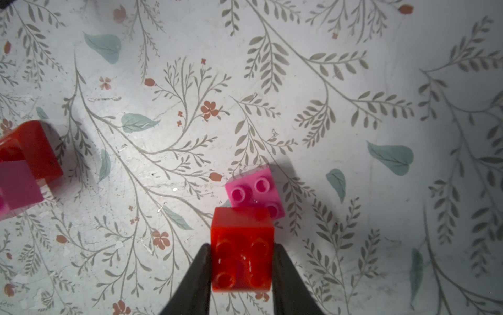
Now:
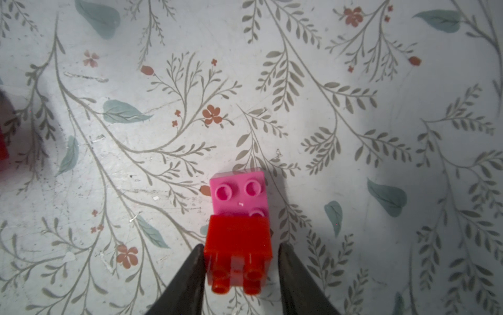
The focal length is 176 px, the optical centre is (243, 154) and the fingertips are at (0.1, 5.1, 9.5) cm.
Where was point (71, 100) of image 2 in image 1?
[97, 120]
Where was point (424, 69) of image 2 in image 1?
[417, 16]
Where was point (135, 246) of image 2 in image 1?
[165, 230]
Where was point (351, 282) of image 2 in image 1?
[363, 243]
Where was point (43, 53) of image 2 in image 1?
[71, 86]
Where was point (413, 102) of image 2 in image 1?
[409, 54]
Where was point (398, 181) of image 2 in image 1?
[401, 138]
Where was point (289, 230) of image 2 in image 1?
[294, 202]
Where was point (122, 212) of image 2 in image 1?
[151, 205]
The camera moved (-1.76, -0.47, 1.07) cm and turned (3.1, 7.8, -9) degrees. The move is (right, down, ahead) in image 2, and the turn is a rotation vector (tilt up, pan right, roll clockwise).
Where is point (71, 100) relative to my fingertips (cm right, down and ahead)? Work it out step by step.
In image 1: (97, 120)
Lens distortion: small
Corrected for the turn = (97, 120) rotated by (-3.1, -7.8, 9) degrees = (61, 99)
Parallax in x = 61 - 71 = -10 px
Pixels from centre = 61 - 243 = -182 px
Depth = (focal length * move right - pixels from centre * move ahead) / parallax = (176 * (-1.76) - (-182) * 1.07) / (-10) = (-309.76 - (-194.74)) / (-10) = -115.02 / (-10) = 11.5 cm
Right of the camera ≈ -11.2 cm
Down from the camera ≈ -3.3 cm
From the fingertips = (right, down, depth) - fingertips = (-11.2, -3.3, 11.5) - (0.1, 5.1, 9.5) = (-11.3, -8.4, 2.0) cm
Between the fingers? no
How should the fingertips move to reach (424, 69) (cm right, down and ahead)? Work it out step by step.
In image 1: (417, 16)
Lens distortion: small
Corrected for the turn = (417, 16) rotated by (-3.1, -7.8, 9) degrees = (386, 68)
Parallax in x = 386 - 424 = -38 px
Pixels from centre = 386 - 243 = 143 px
Depth = (focal length * move right - pixels from centre * move ahead) / parallax = (176 * (-1.76) - 143 * 1.07) / (-38) = (-309.76 - 153.01) / (-38) = -462.77 / (-38) = 12.2 cm
Right of the camera ≈ 12.6 cm
Down from the camera ≈ -5.5 cm
From the fingertips = (right, down, depth) - fingertips = (12.6, -5.5, 12.2) - (0.1, 5.1, 9.5) = (12.5, -10.6, 2.7) cm
Between the fingers? no
